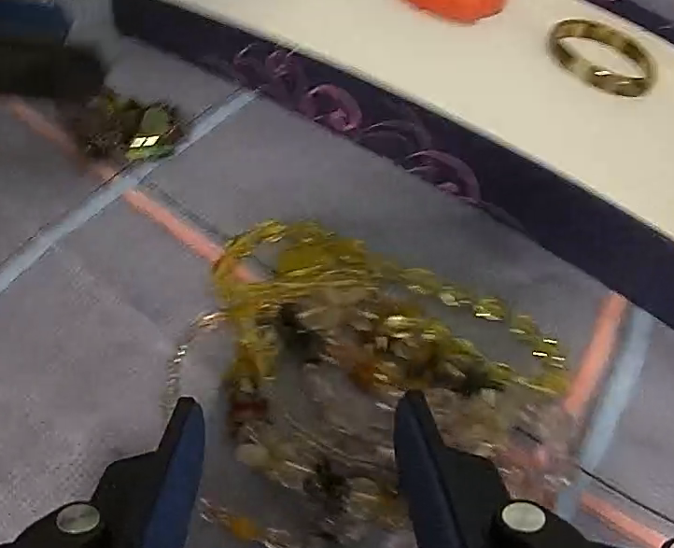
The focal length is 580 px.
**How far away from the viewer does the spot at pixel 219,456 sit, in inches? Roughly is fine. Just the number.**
5

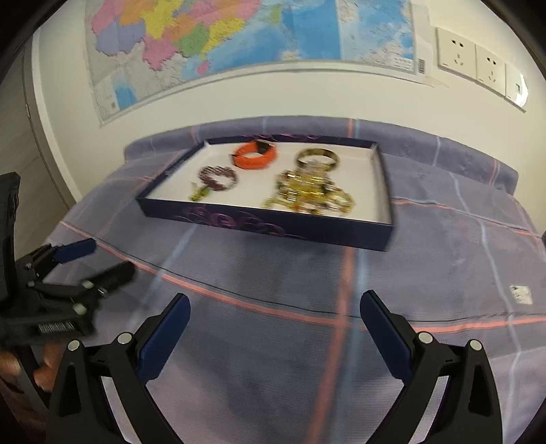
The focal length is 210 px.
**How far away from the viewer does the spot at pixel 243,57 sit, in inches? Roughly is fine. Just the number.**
11

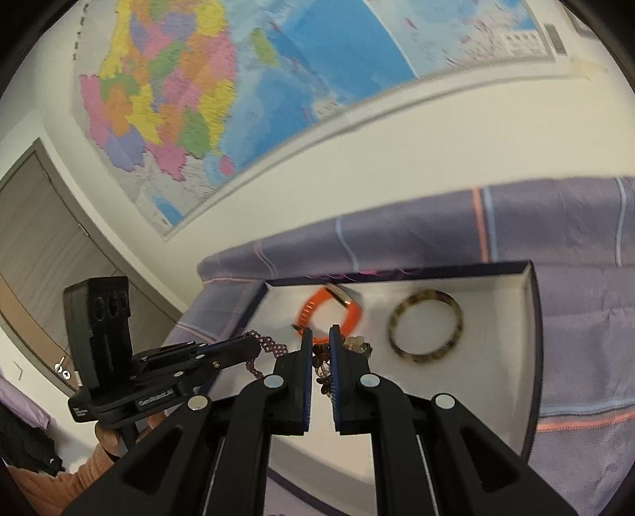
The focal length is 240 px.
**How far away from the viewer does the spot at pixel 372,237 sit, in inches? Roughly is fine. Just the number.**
11

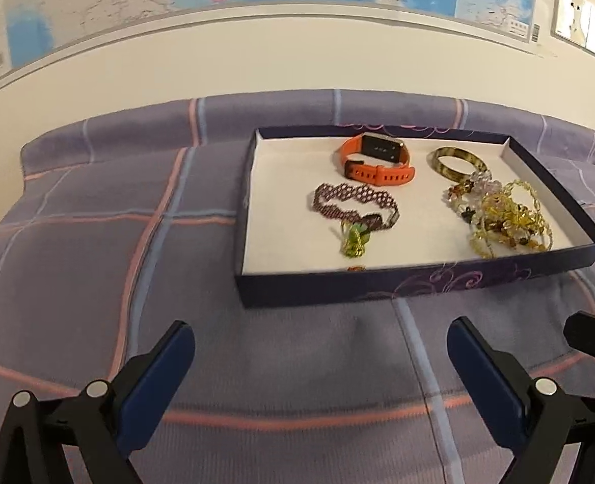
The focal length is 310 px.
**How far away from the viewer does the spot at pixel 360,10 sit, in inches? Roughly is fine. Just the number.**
11

